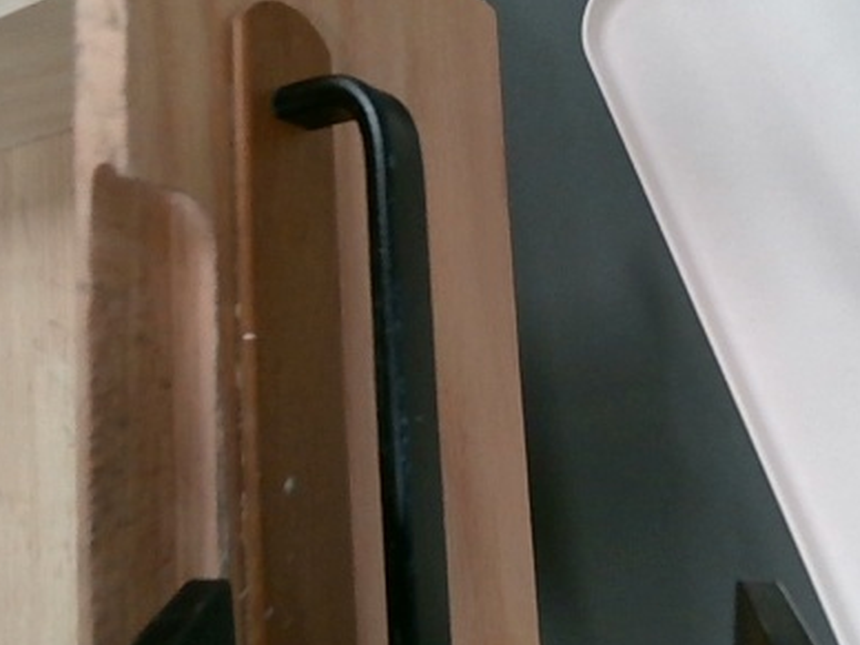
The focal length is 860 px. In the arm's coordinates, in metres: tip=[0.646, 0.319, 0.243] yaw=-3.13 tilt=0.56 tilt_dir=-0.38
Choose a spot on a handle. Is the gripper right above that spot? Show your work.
Handle: pixel (329, 100)
Spot straight below the gripper: (804, 456)
Offset right in the picture ≈ -0.029 m
Offset up in the picture ≈ 0.095 m
Picture right, in the arm's axes = (cos(yaw), sin(yaw)) = (cos(-3.13), sin(-3.13)) = (-1.000, -0.012)
Picture up, in the arm's axes = (-sin(yaw), cos(yaw)) = (0.012, -1.000)
Move = offset right · picture right + offset up · picture up = -0.029 · (-1.000, -0.012) + 0.095 · (0.012, -1.000) = (0.030, -0.095) m
Target = tip + move = (0.646, 0.319) + (0.030, -0.095) = (0.676, 0.224) m
Length of the move = √(0.030² + (-0.095)²) = 0.100 m
Lined up (within 0.02 m)? 0.100 ≥ 0.02, so no
